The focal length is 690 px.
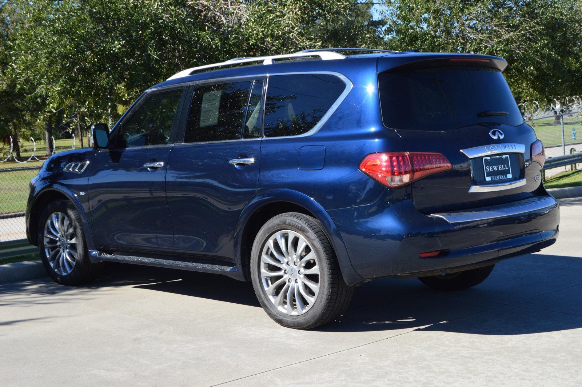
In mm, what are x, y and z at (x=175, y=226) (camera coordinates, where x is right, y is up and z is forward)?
(-993, -282, 5938)

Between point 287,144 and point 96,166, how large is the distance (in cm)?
248

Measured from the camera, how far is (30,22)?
11.6 m

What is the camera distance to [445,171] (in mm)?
4656

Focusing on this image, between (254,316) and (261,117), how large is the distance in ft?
5.35

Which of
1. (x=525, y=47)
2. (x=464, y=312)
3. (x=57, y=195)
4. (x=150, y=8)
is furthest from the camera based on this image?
(x=525, y=47)

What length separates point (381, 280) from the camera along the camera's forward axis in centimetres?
695

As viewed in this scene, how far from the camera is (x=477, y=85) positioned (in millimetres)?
5203

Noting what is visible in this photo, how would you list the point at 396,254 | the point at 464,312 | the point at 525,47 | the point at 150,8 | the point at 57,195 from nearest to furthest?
the point at 396,254 → the point at 464,312 → the point at 57,195 → the point at 150,8 → the point at 525,47

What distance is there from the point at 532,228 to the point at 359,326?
4.80ft

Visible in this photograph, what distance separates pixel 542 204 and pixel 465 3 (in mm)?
12348

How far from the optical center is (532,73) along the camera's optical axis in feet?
58.9

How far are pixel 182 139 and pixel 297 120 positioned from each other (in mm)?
1276

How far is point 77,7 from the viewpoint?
1084 centimetres

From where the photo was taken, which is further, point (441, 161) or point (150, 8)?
point (150, 8)

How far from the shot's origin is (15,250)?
28.1 ft

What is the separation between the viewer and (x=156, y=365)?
14.6 feet

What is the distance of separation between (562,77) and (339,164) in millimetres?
15558

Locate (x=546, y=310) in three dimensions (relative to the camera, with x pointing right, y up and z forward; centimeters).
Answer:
(199, -91, 538)

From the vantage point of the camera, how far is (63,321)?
5.78 m

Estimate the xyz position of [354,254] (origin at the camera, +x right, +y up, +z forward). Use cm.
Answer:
(43, -41, 468)

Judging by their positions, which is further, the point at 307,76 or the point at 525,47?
the point at 525,47
